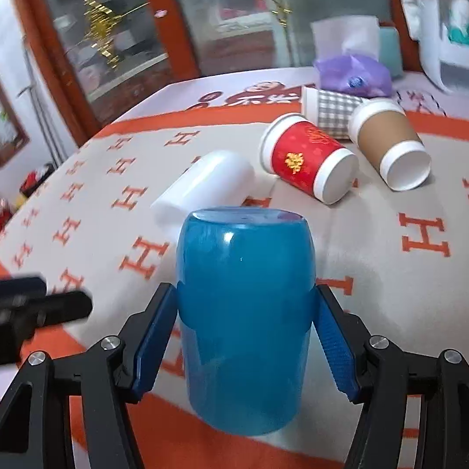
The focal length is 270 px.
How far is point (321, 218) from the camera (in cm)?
25.0
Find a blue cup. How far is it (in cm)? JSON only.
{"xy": [245, 263], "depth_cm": 9.6}
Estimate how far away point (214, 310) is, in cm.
10.0
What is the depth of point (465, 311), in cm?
14.6
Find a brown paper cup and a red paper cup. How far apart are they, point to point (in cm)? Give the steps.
Brown paper cup: pixel (380, 129), depth: about 23.8 cm
Red paper cup: pixel (298, 153), depth: about 23.7 cm
Difference across the image: about 9.7 cm
Depth difference = 23.8 - 23.7 = 0.1 cm
Total distance = sqrt(difference across the image^2 + depth difference^2) = sqrt(9.7^2 + 0.1^2) = 9.7 cm
